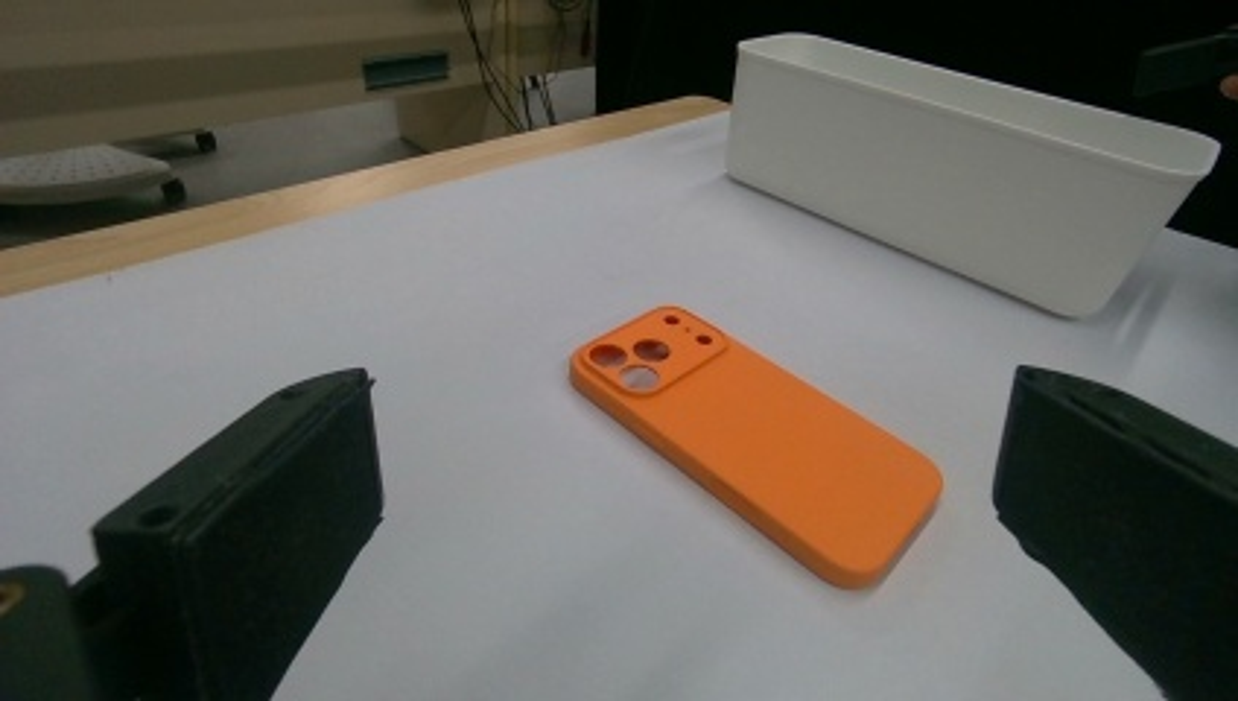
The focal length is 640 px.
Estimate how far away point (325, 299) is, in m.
0.32
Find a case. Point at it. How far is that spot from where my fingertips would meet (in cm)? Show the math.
Where the fingertips would meet: at (673, 392), depth ≈ 11.4 cm
Case: at (751, 439), depth ≈ 25.3 cm
Forward = object depth - fingertip depth = 25.3 - 11.4 = 13.9 cm
Right of the fingertips ≈ 4.3 cm
Down from the fingertips ≈ 2.8 cm
Total distance = sqrt(forward^2 + right^2 + down^2) = sqrt(13.9^2 + 4.3^2 + 2.8^2) = 14.8 cm
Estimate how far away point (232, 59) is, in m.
1.21
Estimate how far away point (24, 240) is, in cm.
141.0
